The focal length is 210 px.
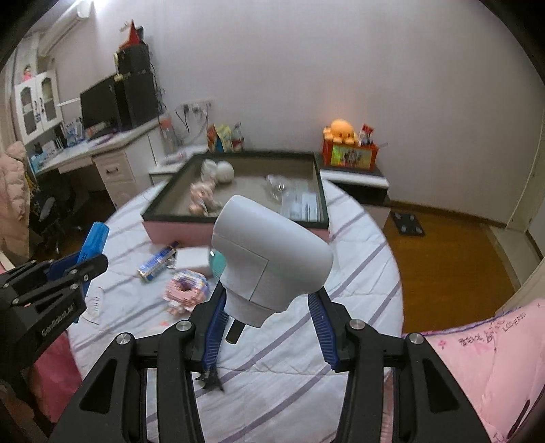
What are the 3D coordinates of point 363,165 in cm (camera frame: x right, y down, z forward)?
(58.5, -42.1, 115.5)

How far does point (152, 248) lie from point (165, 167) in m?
1.087

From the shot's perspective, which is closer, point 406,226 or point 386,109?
point 386,109

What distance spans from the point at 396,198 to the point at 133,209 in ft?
5.808

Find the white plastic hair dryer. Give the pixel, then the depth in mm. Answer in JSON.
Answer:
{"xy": [268, 258], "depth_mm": 83}

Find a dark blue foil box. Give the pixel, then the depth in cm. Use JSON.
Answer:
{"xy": [158, 260], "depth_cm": 27.3}

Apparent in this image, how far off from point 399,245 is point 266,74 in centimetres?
141.2

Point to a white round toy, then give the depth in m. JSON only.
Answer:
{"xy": [221, 170], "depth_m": 0.408}

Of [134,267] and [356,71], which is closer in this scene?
[134,267]

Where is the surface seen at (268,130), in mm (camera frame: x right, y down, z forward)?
(1, -688, 1283)

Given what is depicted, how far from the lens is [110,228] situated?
34.3cm

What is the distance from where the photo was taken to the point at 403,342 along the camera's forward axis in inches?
2.52

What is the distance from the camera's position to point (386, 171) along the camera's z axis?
53.55 inches

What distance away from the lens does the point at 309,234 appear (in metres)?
0.088

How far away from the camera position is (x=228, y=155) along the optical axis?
0.445m

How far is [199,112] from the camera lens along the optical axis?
1.212 metres

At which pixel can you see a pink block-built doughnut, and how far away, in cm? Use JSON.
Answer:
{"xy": [185, 288], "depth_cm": 24.0}

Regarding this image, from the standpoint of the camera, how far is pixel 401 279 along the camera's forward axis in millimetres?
1048

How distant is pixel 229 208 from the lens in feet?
0.278

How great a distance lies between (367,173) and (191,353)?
1313 millimetres

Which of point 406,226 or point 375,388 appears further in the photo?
point 406,226
